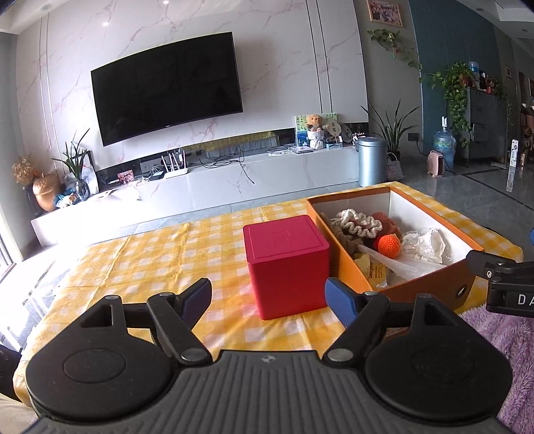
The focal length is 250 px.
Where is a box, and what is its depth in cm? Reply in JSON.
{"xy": [286, 250], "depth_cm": 33.8}
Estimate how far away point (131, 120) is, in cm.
161.4
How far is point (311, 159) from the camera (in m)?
1.892
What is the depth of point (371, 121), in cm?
208.2
